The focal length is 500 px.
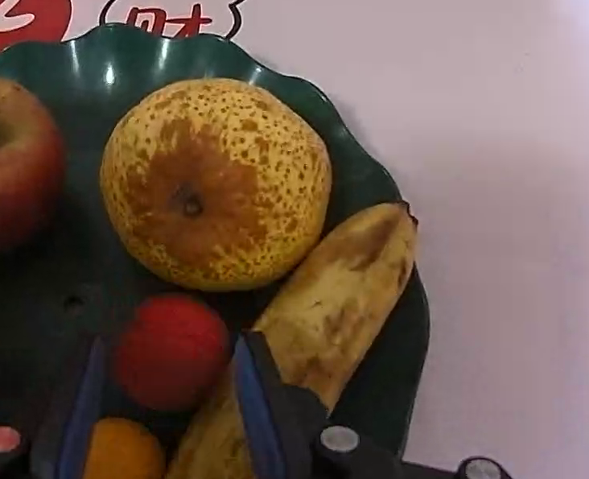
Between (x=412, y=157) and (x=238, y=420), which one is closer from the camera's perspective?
(x=238, y=420)

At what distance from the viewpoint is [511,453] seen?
0.16 meters

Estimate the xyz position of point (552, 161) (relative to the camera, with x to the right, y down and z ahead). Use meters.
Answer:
(0.127, -0.035, 0.213)

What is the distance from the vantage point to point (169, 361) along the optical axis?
121 millimetres

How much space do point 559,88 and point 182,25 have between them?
20.5 centimetres

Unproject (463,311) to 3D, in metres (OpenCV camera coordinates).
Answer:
(0.066, 0.028, 0.182)

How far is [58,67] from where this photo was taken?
182mm

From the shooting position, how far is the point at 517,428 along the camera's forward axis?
6.54 inches

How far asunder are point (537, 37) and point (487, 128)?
0.292ft

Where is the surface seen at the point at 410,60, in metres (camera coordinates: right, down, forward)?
(0.061, -0.085, 0.227)

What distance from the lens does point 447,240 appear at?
0.19 meters

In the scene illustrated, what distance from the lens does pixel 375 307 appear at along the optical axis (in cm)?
13.6

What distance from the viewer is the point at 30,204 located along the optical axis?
0.14 metres

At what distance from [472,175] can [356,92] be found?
0.06m

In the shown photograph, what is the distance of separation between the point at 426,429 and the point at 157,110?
13.9 cm

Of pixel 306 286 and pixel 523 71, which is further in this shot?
pixel 523 71

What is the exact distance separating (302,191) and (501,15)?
20.4 centimetres

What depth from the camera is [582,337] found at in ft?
0.60

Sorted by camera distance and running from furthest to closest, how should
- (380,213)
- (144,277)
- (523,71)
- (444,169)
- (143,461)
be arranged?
1. (523,71)
2. (444,169)
3. (144,277)
4. (380,213)
5. (143,461)

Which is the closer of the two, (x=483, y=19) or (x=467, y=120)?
(x=467, y=120)

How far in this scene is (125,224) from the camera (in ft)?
0.43

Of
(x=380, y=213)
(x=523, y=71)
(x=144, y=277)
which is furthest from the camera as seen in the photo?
(x=523, y=71)

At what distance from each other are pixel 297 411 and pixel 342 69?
0.17 m
